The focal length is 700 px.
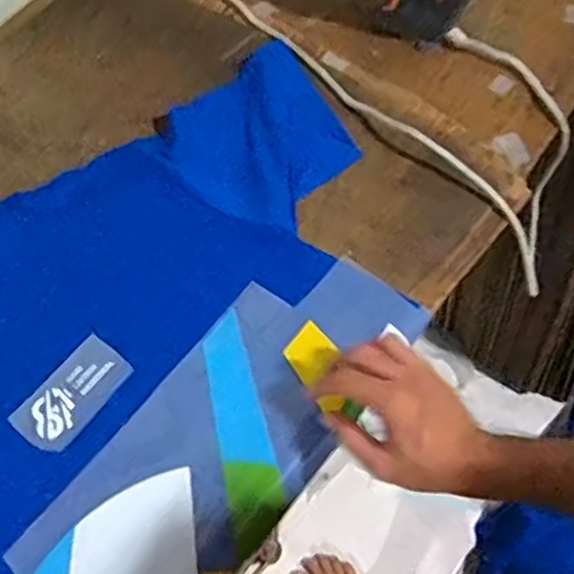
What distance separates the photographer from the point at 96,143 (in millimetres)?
750

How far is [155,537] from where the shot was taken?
58.1 centimetres

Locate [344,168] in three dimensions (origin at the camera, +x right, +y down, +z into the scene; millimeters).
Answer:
(58, -120, 724)

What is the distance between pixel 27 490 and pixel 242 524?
18.7 centimetres

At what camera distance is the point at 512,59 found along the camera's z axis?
0.793m

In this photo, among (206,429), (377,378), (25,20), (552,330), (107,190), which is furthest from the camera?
(552,330)

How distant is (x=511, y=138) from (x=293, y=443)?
15.75 inches

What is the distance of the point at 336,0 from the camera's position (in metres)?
0.895

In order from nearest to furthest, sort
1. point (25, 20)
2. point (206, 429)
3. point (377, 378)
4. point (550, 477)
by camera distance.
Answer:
point (550, 477) < point (377, 378) < point (206, 429) < point (25, 20)

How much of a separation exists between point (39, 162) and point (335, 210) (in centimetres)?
32.5

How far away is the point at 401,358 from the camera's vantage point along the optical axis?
55.5cm

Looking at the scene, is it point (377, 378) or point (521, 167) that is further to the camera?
point (521, 167)

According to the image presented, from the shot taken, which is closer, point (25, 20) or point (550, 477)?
point (550, 477)

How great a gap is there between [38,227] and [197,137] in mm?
188

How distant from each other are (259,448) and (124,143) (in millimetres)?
359

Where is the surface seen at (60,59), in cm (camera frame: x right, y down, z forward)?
(-26.5, -26.5, 83.0)

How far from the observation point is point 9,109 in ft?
2.641

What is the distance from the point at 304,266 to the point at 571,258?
58.9 cm

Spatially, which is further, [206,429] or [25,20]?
[25,20]

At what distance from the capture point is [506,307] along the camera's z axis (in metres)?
1.256

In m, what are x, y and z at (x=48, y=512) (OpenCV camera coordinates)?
(-0.201, 0.190, 0.580)

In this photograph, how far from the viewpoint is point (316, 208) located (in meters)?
0.703

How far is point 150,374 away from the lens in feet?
2.103
